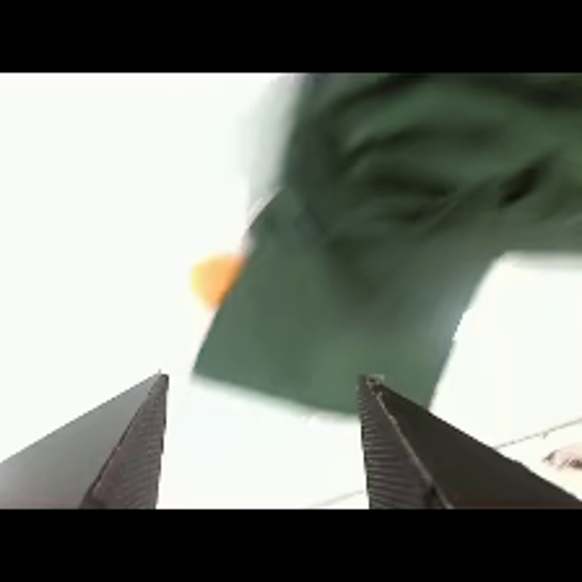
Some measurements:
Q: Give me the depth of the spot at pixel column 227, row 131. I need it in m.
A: About 0.324 metres
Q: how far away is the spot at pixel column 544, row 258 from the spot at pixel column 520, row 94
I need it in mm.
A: About 112 millimetres
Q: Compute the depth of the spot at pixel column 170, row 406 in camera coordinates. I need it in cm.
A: About 36.9 centimetres
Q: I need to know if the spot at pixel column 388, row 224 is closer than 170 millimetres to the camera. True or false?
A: False
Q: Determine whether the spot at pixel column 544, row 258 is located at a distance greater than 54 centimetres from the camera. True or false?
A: False
